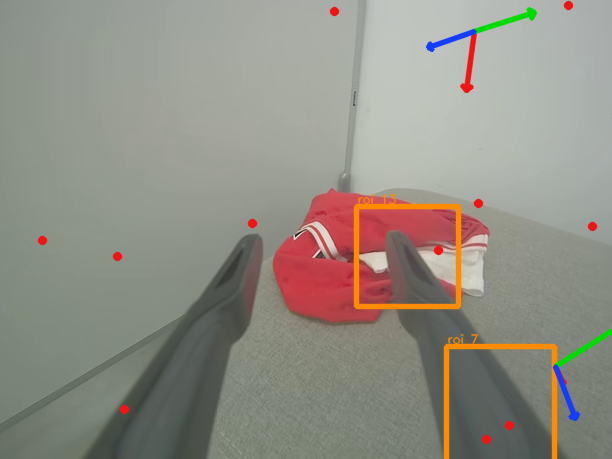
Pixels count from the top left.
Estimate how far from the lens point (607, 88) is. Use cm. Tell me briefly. Roughly 48.0cm from the viewpoint.
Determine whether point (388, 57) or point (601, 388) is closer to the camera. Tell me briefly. Going with point (601, 388).
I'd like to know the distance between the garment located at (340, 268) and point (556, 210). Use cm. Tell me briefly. roughly 58.3cm
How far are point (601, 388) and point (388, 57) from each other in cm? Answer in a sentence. They're about 75.9cm apart.
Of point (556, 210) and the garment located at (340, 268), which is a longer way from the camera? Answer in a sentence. Point (556, 210) is further away.
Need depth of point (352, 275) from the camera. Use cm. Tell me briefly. Estimated at 30.2cm.
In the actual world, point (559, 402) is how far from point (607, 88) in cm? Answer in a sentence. My estimate is 58.4cm.
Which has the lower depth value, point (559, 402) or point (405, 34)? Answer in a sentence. Point (559, 402) is the nearer one.
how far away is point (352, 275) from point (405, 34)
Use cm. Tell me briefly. Around 66.0cm.
